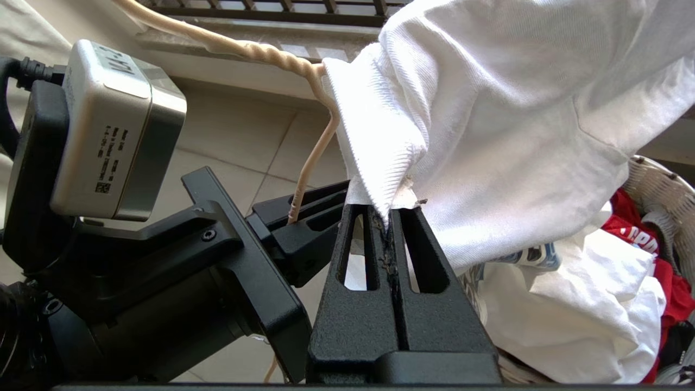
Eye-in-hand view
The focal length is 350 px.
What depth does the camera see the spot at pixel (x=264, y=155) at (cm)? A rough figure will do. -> 118 centimeters
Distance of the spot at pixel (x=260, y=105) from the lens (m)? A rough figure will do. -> 1.27 meters
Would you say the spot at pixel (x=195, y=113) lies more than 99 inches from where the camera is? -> No
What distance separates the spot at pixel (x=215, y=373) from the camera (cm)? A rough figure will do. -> 95 centimeters
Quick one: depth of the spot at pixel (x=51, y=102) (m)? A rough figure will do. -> 0.09 meters
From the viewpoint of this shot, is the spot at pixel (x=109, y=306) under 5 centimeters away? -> No
